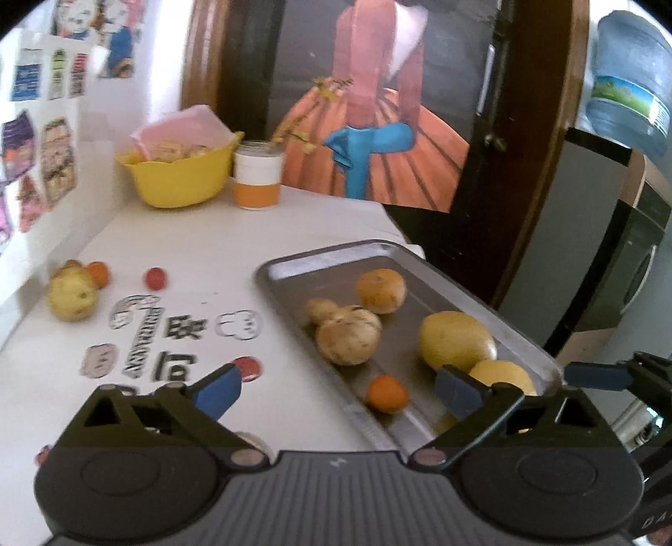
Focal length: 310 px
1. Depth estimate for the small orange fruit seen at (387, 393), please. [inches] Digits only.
7.9
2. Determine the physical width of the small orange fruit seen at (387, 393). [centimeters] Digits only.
3.0
